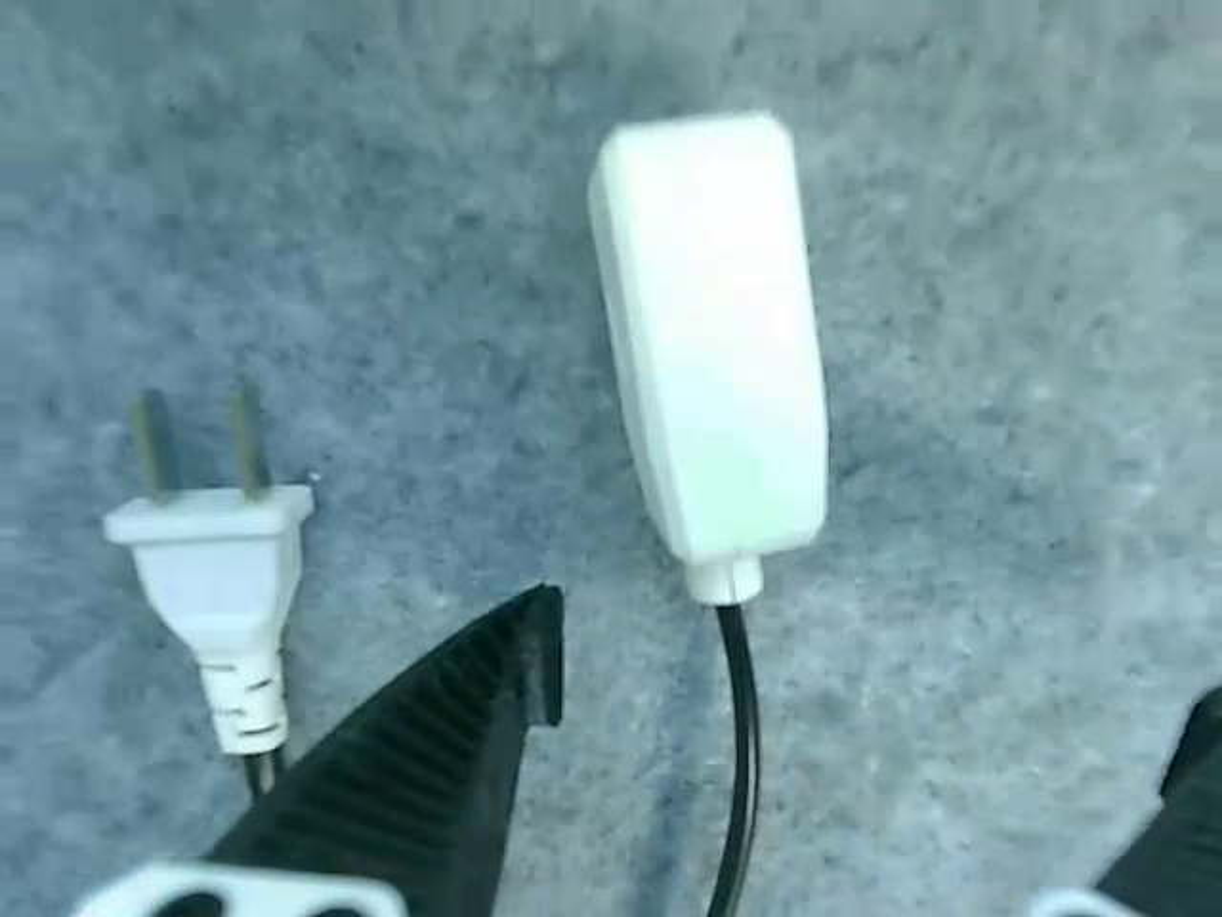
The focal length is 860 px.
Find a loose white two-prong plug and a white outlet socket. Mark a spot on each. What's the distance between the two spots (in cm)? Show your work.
Loose white two-prong plug: pixel (212, 554), depth ≈ 12.1 cm
White outlet socket: pixel (711, 325), depth ≈ 10.3 cm
Offset in the image plane ≈ 7.4 cm
Depth offset = 12.1 - 10.3 = 1.8 cm
Total distance = sqrt(offset in the image plane^2 + depth offset^2) = sqrt(7.4^2 + 1.8^2) = 7.6 cm
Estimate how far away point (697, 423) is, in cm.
10.3
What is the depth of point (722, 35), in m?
0.123
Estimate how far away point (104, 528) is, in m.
0.131
